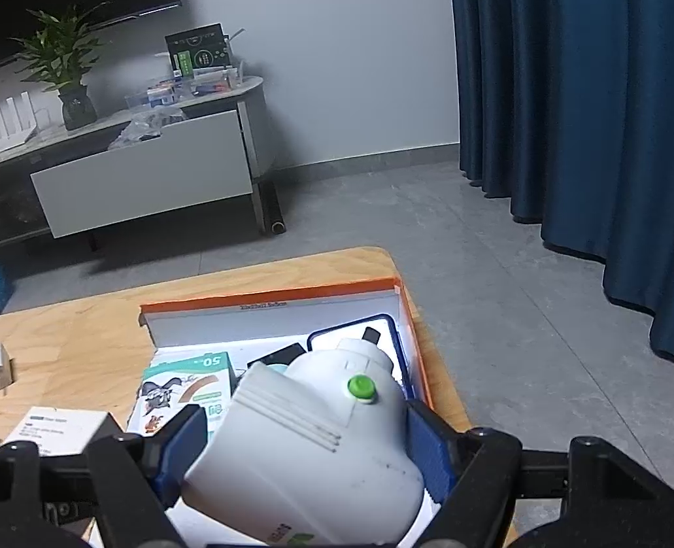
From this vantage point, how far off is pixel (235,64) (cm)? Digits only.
148.6
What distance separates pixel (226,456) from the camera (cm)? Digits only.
9.6
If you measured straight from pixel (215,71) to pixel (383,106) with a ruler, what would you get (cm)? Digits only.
59.9
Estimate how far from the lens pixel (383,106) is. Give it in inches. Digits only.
64.9
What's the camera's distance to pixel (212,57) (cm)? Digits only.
137.9
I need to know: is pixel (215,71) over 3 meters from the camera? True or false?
false
